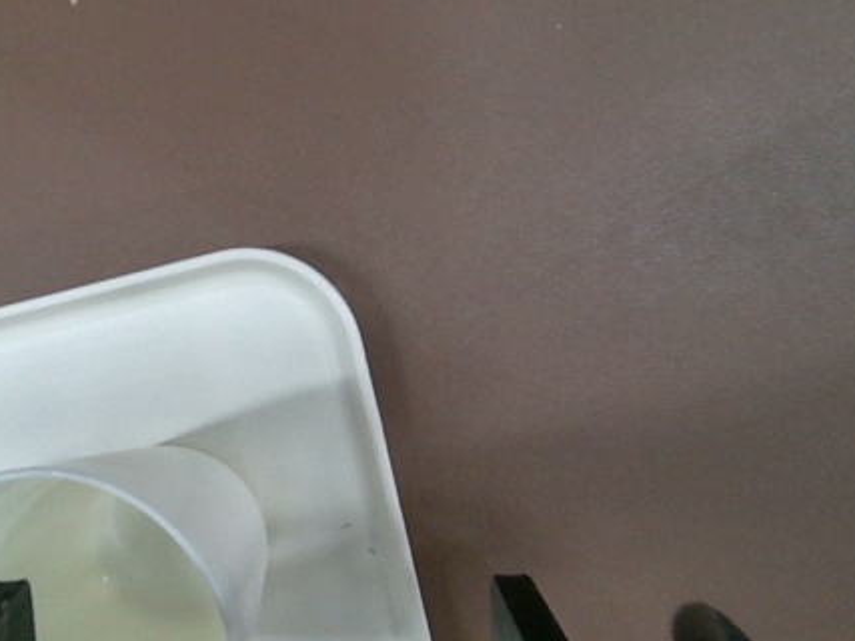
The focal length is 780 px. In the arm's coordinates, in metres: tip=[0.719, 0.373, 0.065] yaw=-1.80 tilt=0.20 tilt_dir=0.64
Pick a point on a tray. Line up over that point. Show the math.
Tray: at (225, 353)
Going straight down, the gripper lands at: (307, 516)
Offset right in the picture ~ -0.023 m
Offset up in the picture ~ 0.047 m
Picture right, in the arm's axes = (cos(yaw), sin(yaw)) = (cos(-1.80), sin(-1.80)) = (-0.227, -0.974)
Picture up, in the arm's axes = (-sin(yaw), cos(yaw)) = (0.974, -0.227)
Move = offset right * picture right + offset up * picture up = -0.023 * (-0.227, -0.974) + 0.047 * (0.974, -0.227) = (0.051, 0.012) m
Goal = tip + move = (0.719, 0.373) + (0.051, 0.012) = (0.770, 0.385) m
Length of the move = sqrt(0.051**2 + 0.012**2) = 0.052 m
Lined up before the move (within 0.02 m)? 0.052 >= 0.02, so no
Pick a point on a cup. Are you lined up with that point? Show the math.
Cup: at (141, 545)
Going straight down, the gripper lands at: (307, 516)
Offset right in the picture ~ -0.049 m
Offset up in the picture ~ -0.009 m
Picture right, in the arm's axes = (cos(yaw), sin(yaw)) = (cos(-1.80), sin(-1.80)) = (-0.227, -0.974)
Picture up, in the arm's axes = (-sin(yaw), cos(yaw)) = (0.974, -0.227)
Move = offset right * picture right + offset up * picture up = -0.049 * (-0.227, -0.974) + (-0.009) * (0.974, -0.227) = (0.002, 0.050) m
Goal = tip + move = (0.719, 0.373) + (0.002, 0.050) = (0.721, 0.423) m
Length of the move = sqrt(0.002**2 + 0.050**2) = 0.050 m
Lined up (within 0.02 m)? 0.050 >= 0.02, so no
